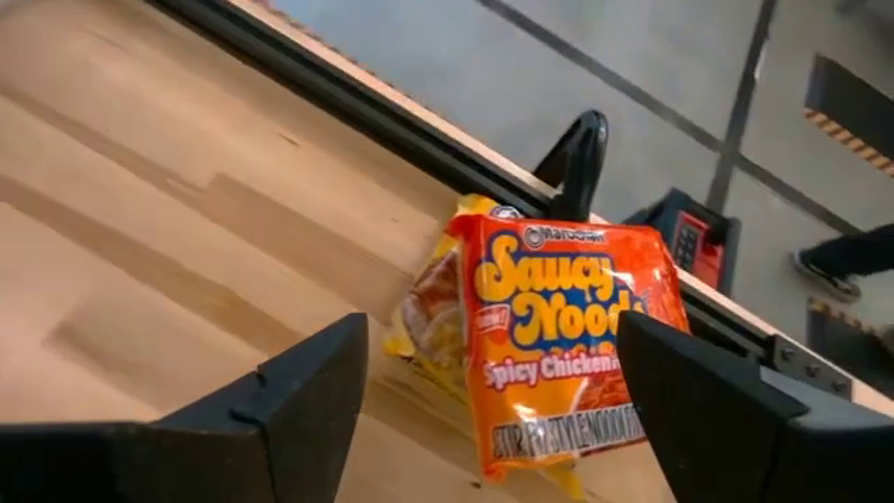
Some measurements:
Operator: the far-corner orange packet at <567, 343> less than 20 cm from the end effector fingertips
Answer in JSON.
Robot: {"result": true}
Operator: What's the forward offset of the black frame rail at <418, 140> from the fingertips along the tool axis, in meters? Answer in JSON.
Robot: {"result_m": 0.193}
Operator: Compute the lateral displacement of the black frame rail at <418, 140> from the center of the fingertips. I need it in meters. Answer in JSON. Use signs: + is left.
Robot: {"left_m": 0.034}
